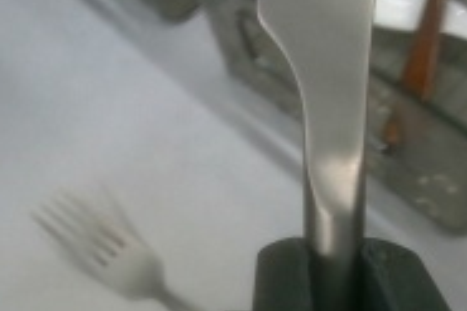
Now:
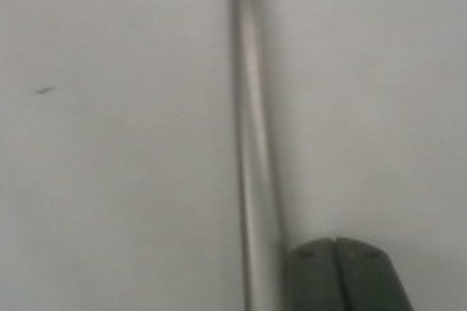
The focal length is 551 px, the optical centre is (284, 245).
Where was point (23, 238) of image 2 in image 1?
out of view
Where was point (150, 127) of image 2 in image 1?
out of view
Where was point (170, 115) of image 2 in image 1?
out of view
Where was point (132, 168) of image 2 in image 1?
out of view
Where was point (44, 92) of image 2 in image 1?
out of view
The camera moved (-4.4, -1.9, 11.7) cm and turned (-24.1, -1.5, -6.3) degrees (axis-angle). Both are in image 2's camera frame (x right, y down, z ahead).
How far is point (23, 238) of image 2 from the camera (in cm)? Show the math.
Same point in image 1: out of view, so can't triangulate
Depth by eye ≈ 12.3 cm
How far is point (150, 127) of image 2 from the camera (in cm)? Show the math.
Same point in image 1: out of view, so can't triangulate
Depth by eye ≈ 11.7 cm
